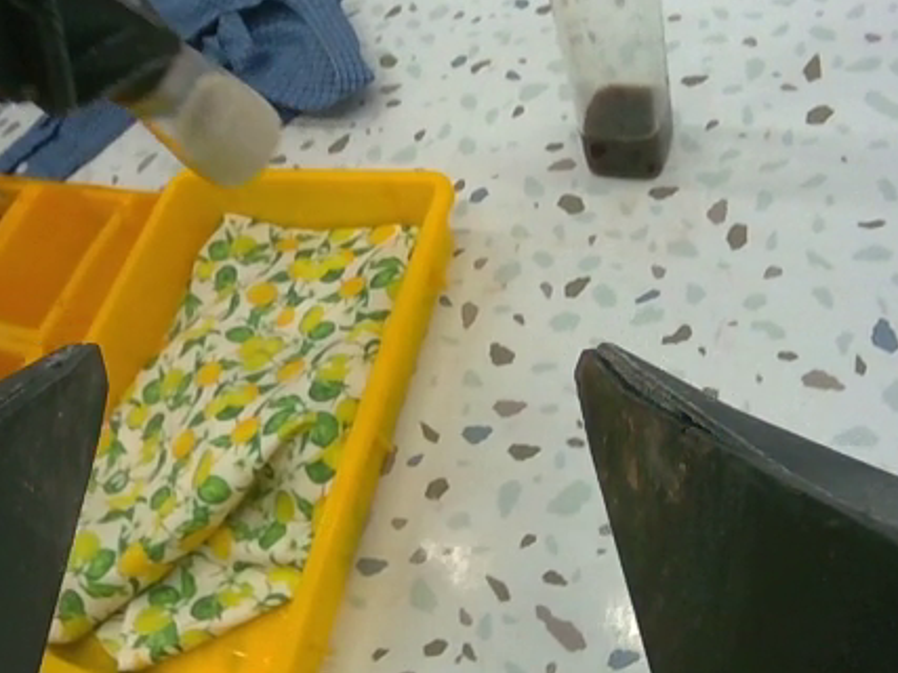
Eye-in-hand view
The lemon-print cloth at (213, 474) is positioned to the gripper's left.
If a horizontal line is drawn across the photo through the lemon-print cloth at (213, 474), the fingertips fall above it.
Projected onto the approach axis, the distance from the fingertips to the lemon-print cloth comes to 13.6 cm.
